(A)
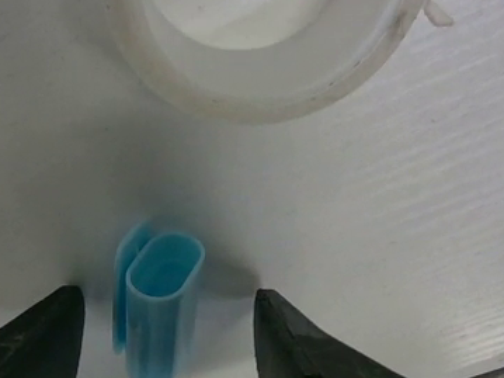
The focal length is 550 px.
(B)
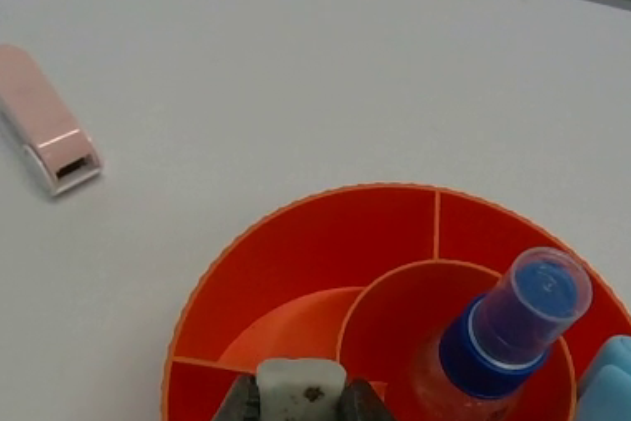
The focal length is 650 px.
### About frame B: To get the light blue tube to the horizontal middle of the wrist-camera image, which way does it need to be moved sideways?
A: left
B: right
A

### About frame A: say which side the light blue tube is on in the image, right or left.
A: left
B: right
A

